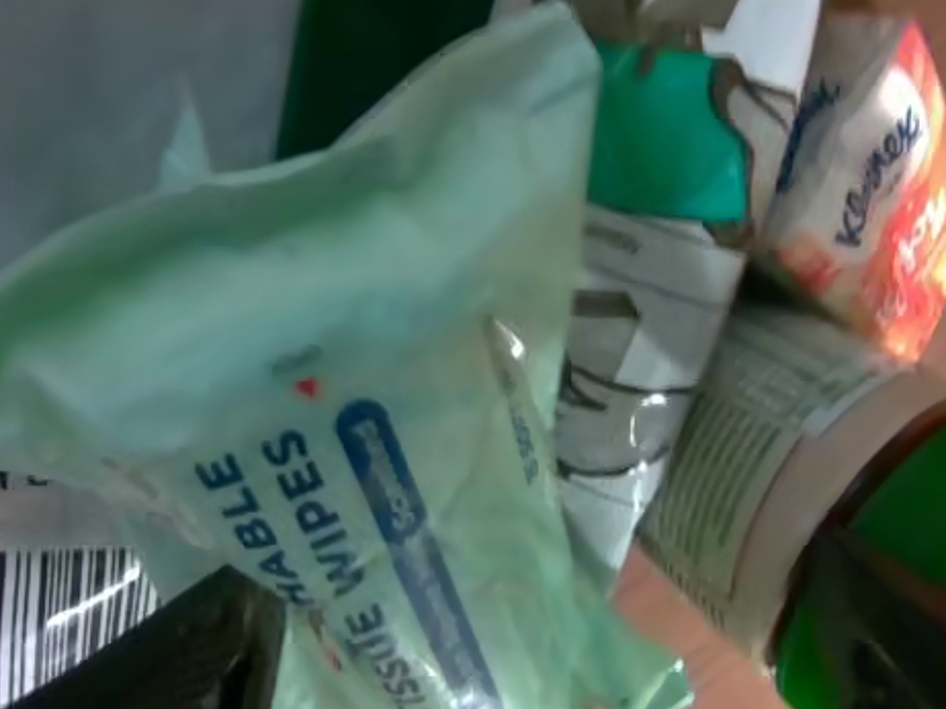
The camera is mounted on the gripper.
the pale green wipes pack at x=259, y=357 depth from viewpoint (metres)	0.06
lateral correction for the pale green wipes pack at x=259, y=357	left
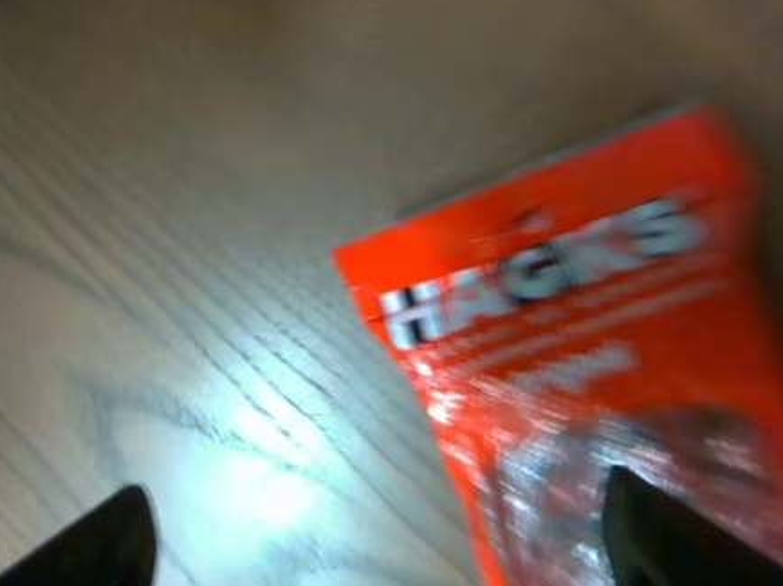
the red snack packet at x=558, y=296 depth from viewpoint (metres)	0.16
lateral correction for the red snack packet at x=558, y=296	right
